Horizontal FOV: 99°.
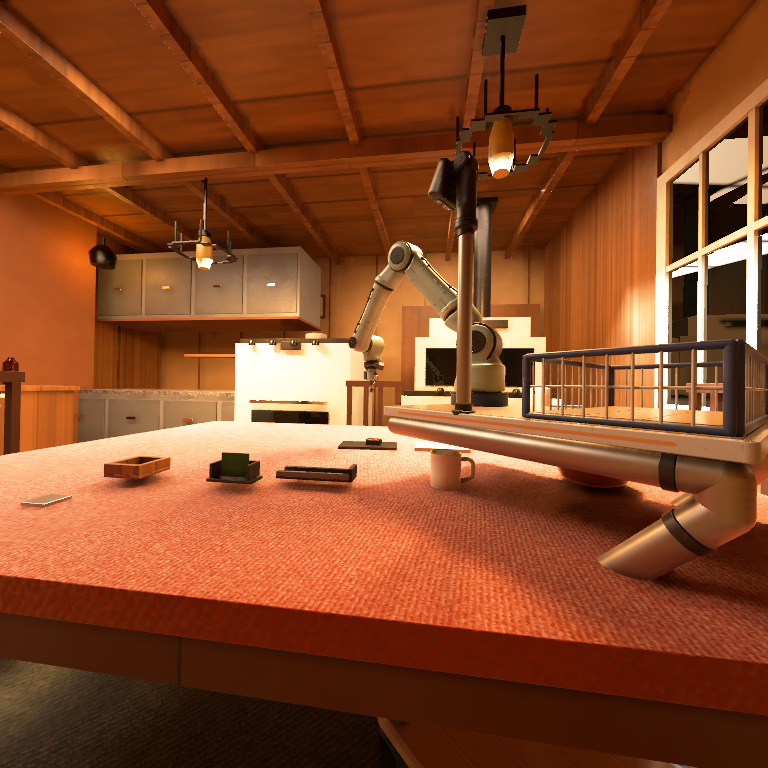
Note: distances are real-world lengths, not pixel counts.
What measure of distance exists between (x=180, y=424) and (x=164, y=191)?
7.996ft

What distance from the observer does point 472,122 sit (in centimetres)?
148.7

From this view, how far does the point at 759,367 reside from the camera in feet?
1.825

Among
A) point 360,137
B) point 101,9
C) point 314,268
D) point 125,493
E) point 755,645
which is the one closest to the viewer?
point 755,645

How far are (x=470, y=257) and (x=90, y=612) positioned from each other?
0.847 metres

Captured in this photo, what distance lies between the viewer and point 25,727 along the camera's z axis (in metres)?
0.958

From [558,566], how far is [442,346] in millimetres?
2631

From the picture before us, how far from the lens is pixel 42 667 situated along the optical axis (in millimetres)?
1160

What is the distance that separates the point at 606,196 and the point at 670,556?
3.570 metres

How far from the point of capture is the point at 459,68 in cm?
199.6

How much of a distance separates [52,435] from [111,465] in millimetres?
3142

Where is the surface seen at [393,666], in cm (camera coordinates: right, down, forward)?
(1.1, 32.2, 36.9)

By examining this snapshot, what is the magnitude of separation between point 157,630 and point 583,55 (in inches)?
120.49

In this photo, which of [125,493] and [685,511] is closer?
[685,511]

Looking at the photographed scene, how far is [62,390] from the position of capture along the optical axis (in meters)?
2.973

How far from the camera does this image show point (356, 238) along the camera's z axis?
14.201 ft

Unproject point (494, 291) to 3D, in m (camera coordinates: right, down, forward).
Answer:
(1.583, -1.325, 4.647)

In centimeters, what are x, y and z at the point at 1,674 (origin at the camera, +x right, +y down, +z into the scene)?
(-133.2, 101.1, 112.9)

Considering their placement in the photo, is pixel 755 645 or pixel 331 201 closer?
pixel 755 645

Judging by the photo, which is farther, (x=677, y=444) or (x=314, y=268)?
(x=314, y=268)

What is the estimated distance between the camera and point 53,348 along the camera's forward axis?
138.00 inches

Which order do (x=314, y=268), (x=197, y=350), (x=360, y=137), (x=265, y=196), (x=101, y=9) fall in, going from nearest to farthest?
1. (x=101, y=9)
2. (x=360, y=137)
3. (x=265, y=196)
4. (x=314, y=268)
5. (x=197, y=350)

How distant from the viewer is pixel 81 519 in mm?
610
